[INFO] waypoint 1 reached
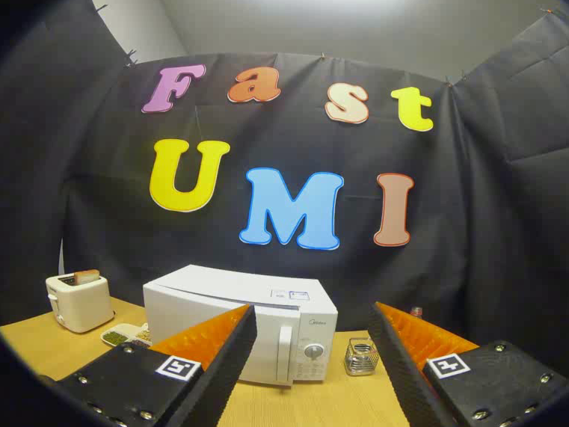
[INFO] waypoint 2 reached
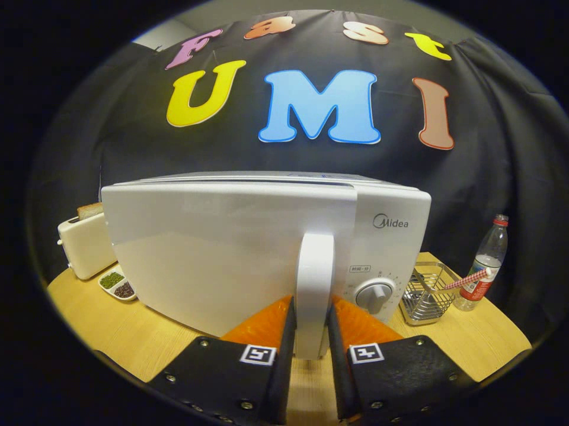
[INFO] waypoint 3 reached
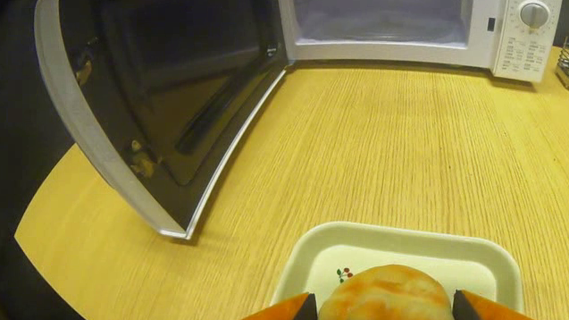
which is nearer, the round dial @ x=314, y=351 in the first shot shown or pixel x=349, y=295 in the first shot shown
The round dial @ x=314, y=351 in the first shot shown.
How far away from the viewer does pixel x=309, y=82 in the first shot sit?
~88.5 cm.
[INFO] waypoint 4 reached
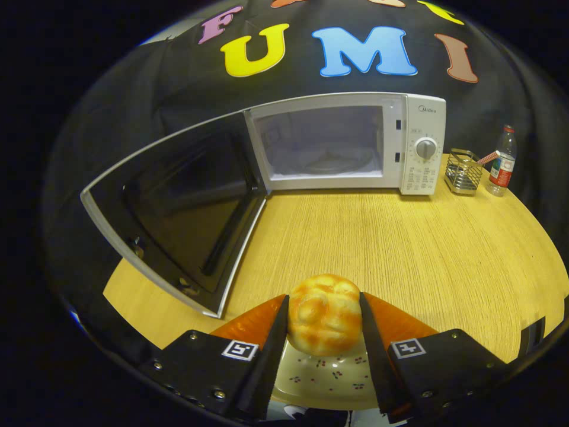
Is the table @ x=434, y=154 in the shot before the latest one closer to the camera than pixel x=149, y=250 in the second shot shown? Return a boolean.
False
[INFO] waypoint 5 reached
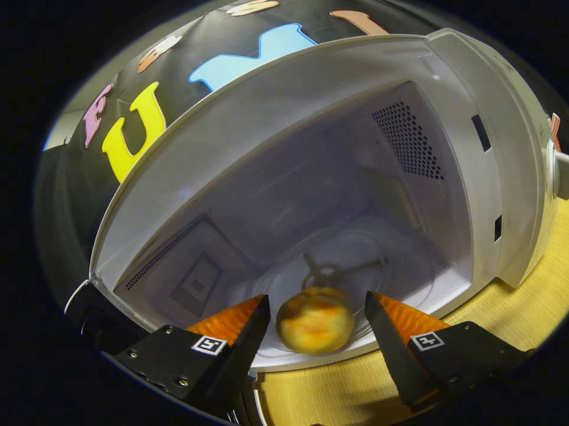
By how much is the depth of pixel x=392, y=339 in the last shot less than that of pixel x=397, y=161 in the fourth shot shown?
24.0 cm.
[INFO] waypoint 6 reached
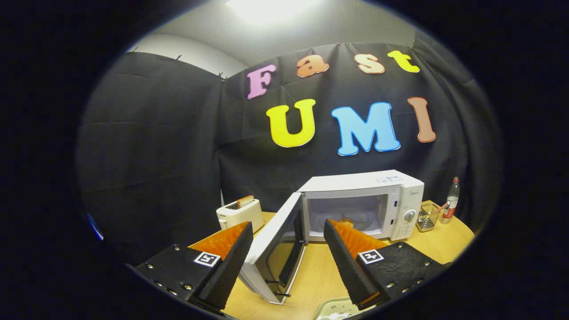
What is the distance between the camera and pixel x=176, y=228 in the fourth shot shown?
~20.0 cm.
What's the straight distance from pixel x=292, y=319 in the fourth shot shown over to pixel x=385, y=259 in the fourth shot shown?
~19.0 cm.
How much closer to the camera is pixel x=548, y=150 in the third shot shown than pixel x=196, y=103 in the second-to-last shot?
17.8 cm.
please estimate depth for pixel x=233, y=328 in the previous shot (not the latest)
~9.3 cm.
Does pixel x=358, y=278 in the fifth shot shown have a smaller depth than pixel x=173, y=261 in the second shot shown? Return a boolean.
False
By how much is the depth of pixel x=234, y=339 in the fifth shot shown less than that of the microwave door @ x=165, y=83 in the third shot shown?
12.9 cm.
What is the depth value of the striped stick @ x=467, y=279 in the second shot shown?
~15.2 cm.
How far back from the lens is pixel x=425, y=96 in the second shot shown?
~36.8 cm.
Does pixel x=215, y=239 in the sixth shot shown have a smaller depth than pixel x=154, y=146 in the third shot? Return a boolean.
True
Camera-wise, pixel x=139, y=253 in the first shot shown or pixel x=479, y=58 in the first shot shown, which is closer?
Pixel x=139, y=253 in the first shot shown.
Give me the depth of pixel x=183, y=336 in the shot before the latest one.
~6.8 cm.
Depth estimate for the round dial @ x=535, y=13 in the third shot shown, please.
~21.2 cm.
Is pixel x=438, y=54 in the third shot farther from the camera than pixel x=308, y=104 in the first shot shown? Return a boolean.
False
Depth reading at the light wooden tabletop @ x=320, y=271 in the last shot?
~28.3 cm.
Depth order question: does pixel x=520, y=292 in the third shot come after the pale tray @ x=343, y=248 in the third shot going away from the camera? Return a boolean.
False
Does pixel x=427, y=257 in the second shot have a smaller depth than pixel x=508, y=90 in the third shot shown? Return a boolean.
False
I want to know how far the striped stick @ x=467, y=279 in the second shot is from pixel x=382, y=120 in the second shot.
~49.4 cm.
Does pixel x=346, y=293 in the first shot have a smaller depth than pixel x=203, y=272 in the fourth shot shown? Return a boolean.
False
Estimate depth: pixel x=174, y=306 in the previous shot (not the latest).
~19.4 cm.
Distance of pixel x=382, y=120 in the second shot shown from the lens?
~43.5 cm.
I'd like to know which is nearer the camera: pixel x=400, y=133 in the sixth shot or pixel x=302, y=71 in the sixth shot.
Pixel x=400, y=133 in the sixth shot.
